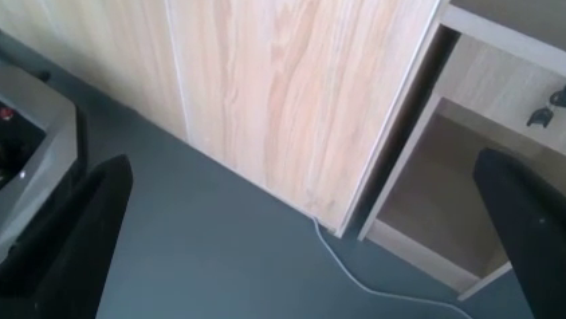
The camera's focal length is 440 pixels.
Estimate how far pixel <432, 130> lies from the floor at <234, 271> in the physical scene.
a: 62.0 cm
b: 31.9 cm
a: 62.0 cm
How much distance separates the camera from pixel <330, 268>?
a: 57.7 cm
b: 108.5 cm
b: 108.5 cm
Tell me the distance from the camera to the floor at <234, 271>.
a: 214.2 cm
b: 436.2 cm
c: 105.2 cm
d: 888.3 cm
c: 105.2 cm
How far away does pixel <432, 130> sit from the point where this was shot?
a: 117.6 cm
b: 178.4 cm
c: 77.5 cm
d: 270.7 cm
a: 117.6 cm
Tell me which of pixel <32, 42> and pixel <248, 38> is more distant from the lens.
a: pixel <32, 42>
b: pixel <248, 38>
a: pixel <32, 42>
Checking: how far is pixel <274, 186> from my camera right now?
a: 106.0 cm
b: 68.4 cm
c: 44.2 cm
d: 28.5 cm
a: 106.0 cm
